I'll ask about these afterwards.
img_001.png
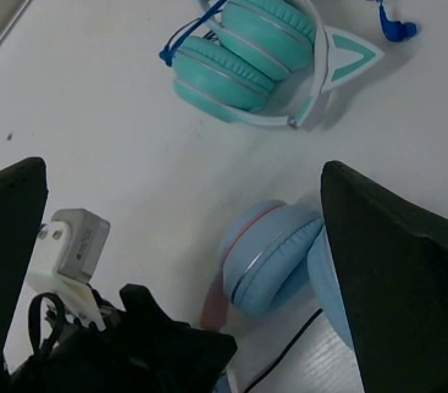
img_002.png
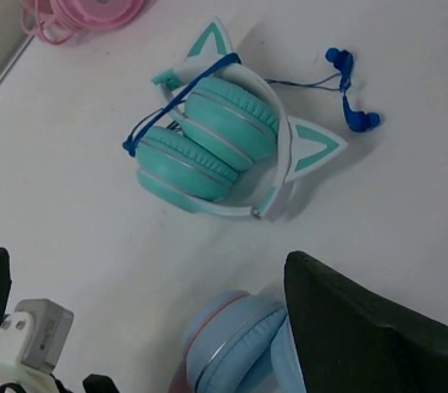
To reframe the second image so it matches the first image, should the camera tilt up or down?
down
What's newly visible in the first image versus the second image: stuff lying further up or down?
down
